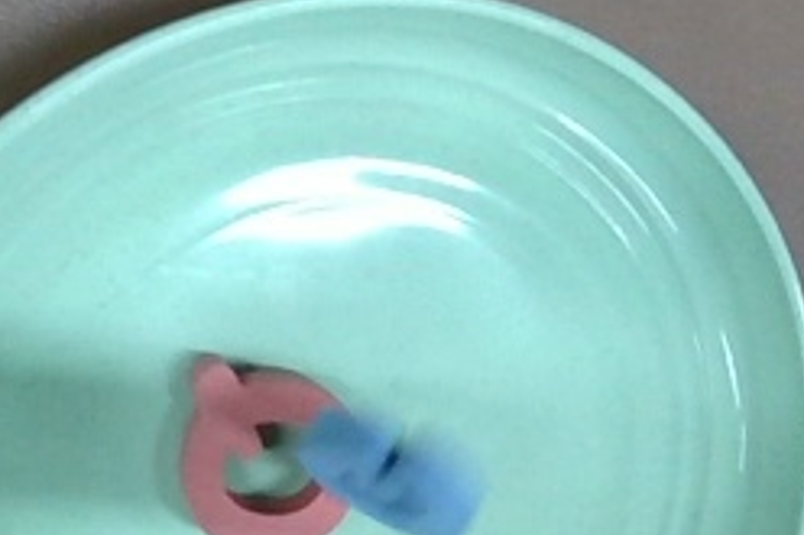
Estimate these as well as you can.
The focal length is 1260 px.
If someone said the blue letter near (403, 475) is to the right of the pink-red letter near (248, 462) in this photo, would they be wrong?
no
Cutting the photo along a vertical line between the pink-red letter near (248, 462) and the blue letter near (403, 475), which half, right or left, would the pink-red letter near (248, 462) end up in?
left
